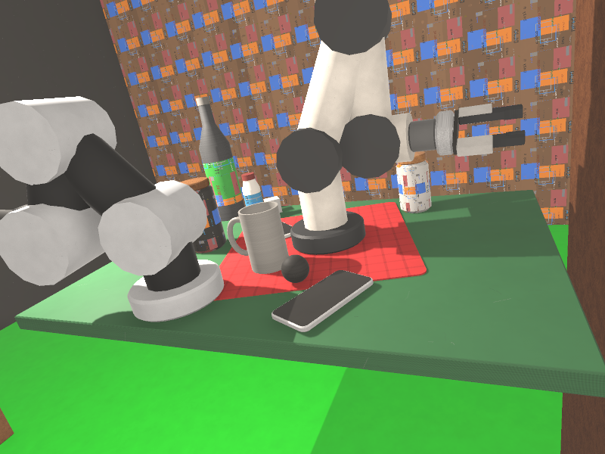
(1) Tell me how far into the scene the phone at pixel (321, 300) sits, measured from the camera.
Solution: 20.5 in
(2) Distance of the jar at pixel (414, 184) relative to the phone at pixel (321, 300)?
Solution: 14.5 in
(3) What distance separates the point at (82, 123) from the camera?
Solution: 21.6 in
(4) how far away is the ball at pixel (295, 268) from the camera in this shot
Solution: 22.8 in
